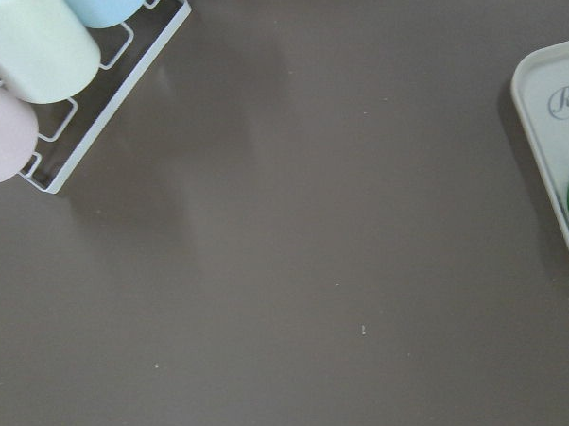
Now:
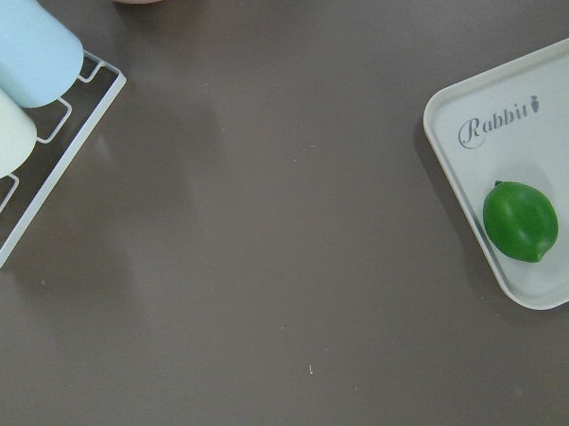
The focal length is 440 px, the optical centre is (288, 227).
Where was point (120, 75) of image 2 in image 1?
[185, 3]
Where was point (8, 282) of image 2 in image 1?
[63, 208]
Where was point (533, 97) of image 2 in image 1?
out of view
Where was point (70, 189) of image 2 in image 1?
[128, 120]
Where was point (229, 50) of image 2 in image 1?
out of view
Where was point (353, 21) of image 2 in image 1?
out of view
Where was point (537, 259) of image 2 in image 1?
out of view
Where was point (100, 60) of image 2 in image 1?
out of view
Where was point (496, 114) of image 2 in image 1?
out of view
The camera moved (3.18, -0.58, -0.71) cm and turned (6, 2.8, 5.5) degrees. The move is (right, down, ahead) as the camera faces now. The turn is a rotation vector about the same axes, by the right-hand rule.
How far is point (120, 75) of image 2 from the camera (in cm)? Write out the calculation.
Same point in image 1: (185, 3)
Lens distortion: small
Corrected for the turn = (185, 3) rotated by (-6, -2.8, -5.5) degrees = (149, 67)
Shift in x = 149 - 120 = 29 px
Pixels from centre = 149 - 288 = -139 px
Depth = (focal length · move right - pixels from centre · move ahead) / shift = (440 · 3.18 - (-139) · (-0.71)) / 29 = (1399.2 - 98.69) / 29 = 1300.51 / 29 = 44.8 cm
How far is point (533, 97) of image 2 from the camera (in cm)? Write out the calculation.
Same point in image 1: out of view, so can't triangulate
Depth ≈ 42.4 cm
